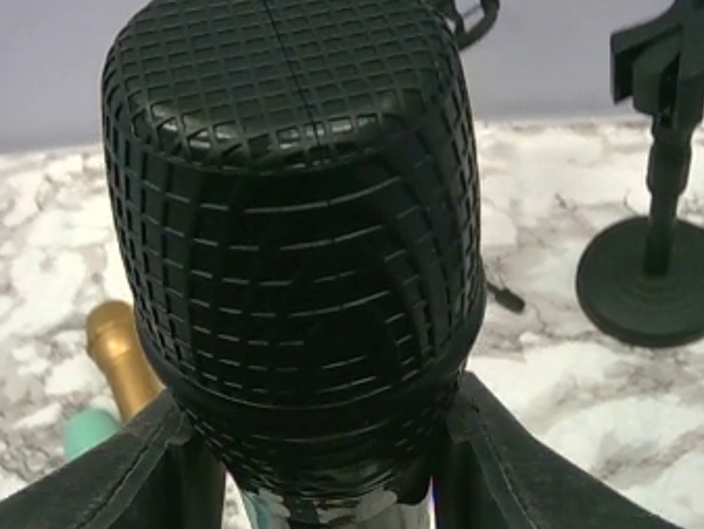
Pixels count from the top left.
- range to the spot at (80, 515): 3.3 in
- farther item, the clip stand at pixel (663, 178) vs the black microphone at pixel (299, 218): the clip stand
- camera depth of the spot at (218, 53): 3.5 in
